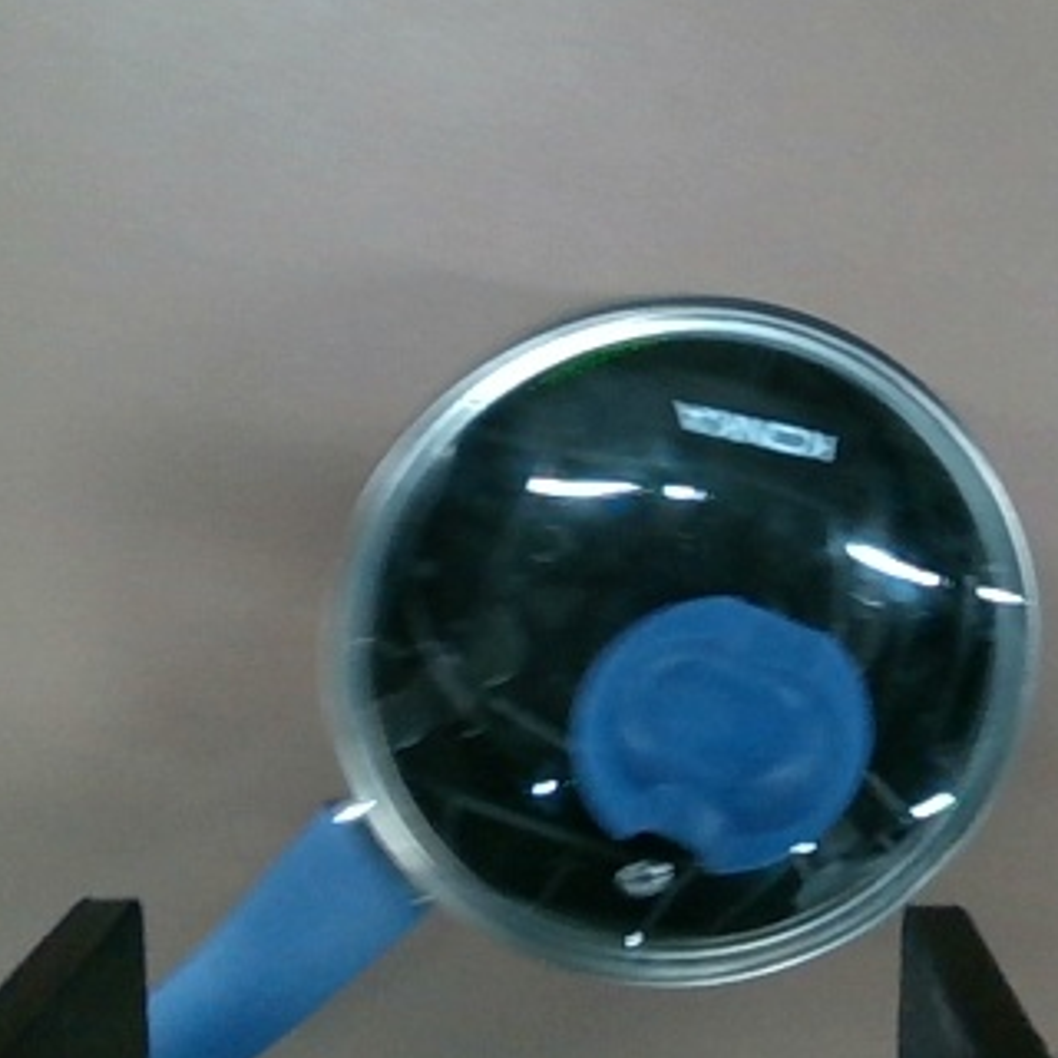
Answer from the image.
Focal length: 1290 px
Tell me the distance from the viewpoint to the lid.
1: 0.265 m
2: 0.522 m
1: 0.265 m
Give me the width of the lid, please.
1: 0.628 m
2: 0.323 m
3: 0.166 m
3: 0.166 m
